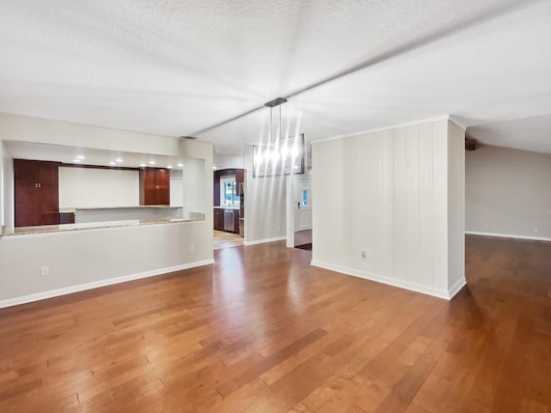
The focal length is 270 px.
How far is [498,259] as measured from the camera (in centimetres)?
561

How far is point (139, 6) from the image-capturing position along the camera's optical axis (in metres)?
1.43

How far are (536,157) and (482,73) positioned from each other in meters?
7.67

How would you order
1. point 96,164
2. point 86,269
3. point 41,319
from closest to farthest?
point 41,319 → point 86,269 → point 96,164

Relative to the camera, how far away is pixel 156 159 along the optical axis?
510cm

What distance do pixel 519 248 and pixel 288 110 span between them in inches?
273

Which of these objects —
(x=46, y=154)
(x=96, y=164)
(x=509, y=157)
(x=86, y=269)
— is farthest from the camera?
(x=509, y=157)

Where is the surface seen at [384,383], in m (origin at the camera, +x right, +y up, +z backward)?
(0.79, -1.28, -1.95)

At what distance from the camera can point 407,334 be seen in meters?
2.64

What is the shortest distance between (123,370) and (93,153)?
3.80 m

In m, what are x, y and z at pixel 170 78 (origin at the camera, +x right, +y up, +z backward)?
(-0.89, 1.08, -2.32)

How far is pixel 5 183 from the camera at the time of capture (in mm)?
4728

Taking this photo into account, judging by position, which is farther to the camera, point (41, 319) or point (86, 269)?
point (86, 269)

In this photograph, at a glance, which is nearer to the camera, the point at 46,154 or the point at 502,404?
the point at 502,404

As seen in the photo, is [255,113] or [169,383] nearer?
[169,383]

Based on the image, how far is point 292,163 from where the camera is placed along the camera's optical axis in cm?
310

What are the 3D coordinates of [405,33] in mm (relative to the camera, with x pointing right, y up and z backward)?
(786, 1046, -1679)

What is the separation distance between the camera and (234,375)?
2.02 metres

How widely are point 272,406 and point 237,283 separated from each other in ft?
8.23

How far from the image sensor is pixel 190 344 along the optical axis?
2430 mm

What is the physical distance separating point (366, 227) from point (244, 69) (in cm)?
316

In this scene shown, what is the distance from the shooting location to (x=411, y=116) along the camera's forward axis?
138 inches

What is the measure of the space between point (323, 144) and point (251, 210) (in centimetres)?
318
